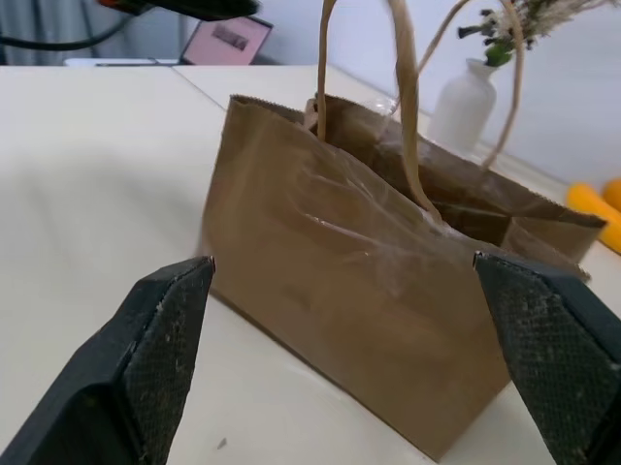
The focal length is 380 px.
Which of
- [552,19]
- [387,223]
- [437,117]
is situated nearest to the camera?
[387,223]

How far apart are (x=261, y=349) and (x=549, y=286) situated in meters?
0.203

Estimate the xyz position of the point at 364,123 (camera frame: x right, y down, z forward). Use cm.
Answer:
(3.8, -7.0, 24.8)

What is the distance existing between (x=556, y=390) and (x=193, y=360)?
0.074 m

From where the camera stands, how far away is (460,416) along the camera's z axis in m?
0.193

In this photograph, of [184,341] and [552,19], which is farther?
[552,19]

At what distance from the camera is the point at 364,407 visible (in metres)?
0.231

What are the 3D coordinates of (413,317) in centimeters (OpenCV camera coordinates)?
(5.4, 4.2, 19.1)

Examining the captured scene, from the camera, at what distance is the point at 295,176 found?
203mm

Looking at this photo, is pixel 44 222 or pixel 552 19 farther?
pixel 552 19

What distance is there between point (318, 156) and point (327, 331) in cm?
10.2

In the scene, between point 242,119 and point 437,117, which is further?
point 437,117

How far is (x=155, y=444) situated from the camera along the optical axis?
67mm

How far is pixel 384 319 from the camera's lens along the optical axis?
0.200 m

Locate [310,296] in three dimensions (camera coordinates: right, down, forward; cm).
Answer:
(0.3, 3.7, 22.4)

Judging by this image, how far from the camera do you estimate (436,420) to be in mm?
204

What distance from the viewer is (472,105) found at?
0.558m

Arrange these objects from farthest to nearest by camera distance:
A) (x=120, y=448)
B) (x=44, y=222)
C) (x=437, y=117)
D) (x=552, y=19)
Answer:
(x=437, y=117) > (x=552, y=19) > (x=44, y=222) > (x=120, y=448)

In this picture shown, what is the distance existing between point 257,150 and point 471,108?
464 millimetres

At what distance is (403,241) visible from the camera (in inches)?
7.22

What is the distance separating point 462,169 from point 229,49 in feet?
3.011

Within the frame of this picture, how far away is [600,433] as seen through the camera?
6.1cm

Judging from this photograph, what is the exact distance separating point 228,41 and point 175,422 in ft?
3.489
